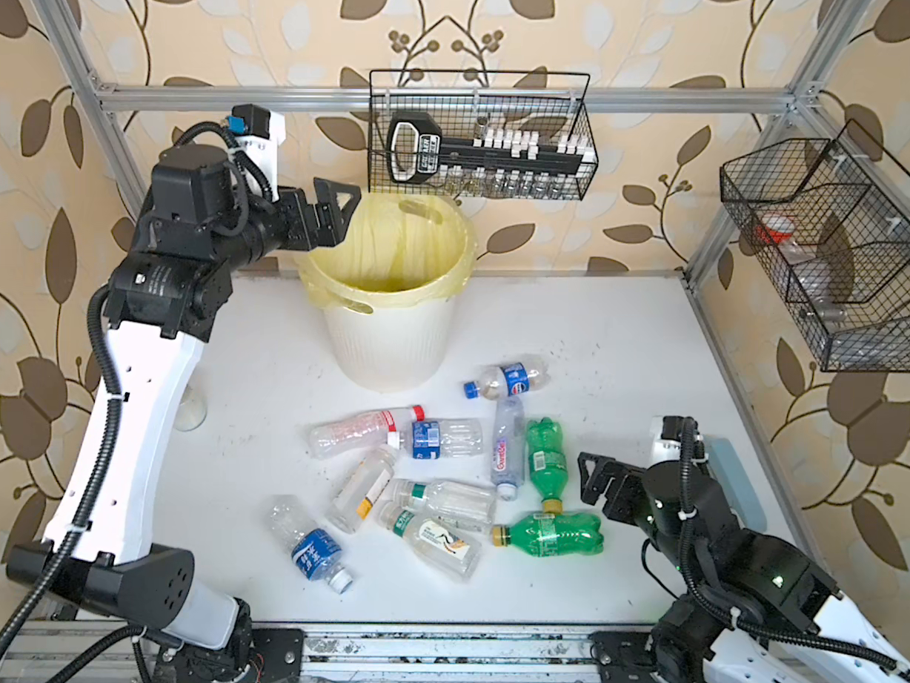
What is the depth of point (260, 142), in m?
0.55
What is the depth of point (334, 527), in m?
0.86
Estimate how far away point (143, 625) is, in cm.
42.7
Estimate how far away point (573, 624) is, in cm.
78.3
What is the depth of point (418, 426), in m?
0.92
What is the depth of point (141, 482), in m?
0.42
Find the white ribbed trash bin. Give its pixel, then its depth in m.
(405, 348), 0.924 m
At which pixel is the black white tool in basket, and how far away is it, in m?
(419, 152), 0.853 m
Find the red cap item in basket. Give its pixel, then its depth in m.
(776, 228), 0.817 m
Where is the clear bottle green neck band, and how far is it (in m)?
(465, 507), 0.877 m
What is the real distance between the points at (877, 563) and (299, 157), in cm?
112.7
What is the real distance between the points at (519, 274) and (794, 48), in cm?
60.5
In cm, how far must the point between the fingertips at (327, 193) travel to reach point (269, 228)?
12.6
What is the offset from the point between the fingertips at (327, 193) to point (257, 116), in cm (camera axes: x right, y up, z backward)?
-5.2, 4.6, 11.7
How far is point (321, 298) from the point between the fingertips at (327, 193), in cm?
23.5
